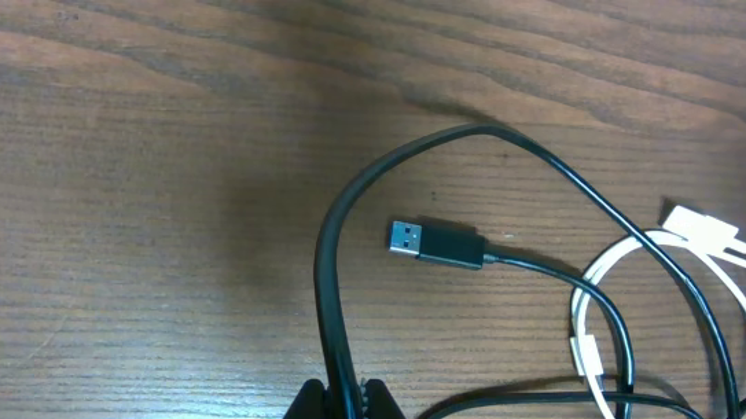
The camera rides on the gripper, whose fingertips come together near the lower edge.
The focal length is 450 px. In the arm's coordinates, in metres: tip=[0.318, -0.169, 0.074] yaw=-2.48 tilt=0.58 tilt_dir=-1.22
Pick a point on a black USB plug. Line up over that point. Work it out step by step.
Black USB plug: at (429, 242)
Going straight down, the gripper lands at: (301, 352)
Error right in the picture ≈ 0.052 m
Error up in the picture ≈ 0.043 m
Picture right, in the arm's axes = (cos(yaw), sin(yaw)) = (cos(-2.48), sin(-2.48)) = (-0.789, -0.614)
Picture up, in the arm's axes = (-sin(yaw), cos(yaw)) = (0.614, -0.789)
Move = error right × picture right + error up × picture up = 0.052 × (-0.789, -0.614) + 0.043 × (0.614, -0.789) = (-0.015, -0.066) m
New position = tip + move = (0.318, -0.169) + (-0.015, -0.066) = (0.303, -0.235) m
Distance to move = √((-0.015)² + (-0.066)²) = 0.068 m
Lined up to begin with (within 0.02 m)? 0.068 ≥ 0.02, so no
